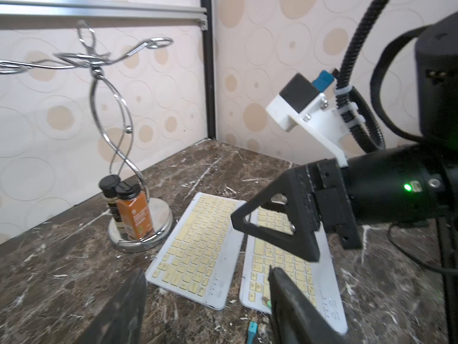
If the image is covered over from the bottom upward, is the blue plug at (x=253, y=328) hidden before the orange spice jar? Yes.
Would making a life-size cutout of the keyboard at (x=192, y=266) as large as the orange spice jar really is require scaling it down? Yes.
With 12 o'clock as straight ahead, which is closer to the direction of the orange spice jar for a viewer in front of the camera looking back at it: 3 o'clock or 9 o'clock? 3 o'clock.
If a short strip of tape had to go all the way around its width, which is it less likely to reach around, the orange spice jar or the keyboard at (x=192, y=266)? The keyboard.
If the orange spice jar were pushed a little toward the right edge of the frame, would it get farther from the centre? No.
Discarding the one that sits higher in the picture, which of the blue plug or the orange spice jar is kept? The blue plug.
